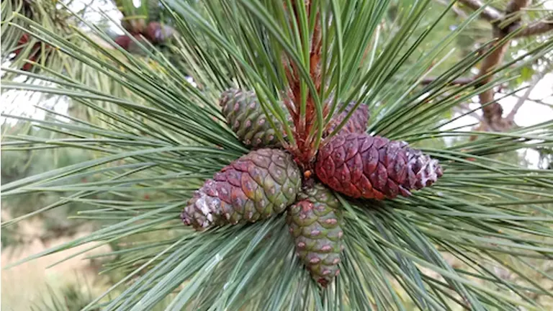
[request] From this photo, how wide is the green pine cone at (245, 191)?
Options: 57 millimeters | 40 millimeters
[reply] 40 millimeters
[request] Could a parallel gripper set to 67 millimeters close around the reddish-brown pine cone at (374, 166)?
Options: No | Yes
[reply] Yes
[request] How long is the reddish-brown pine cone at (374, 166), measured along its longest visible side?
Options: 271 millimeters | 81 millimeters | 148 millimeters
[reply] 81 millimeters
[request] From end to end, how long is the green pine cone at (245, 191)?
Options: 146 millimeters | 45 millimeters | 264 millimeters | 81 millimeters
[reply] 81 millimeters
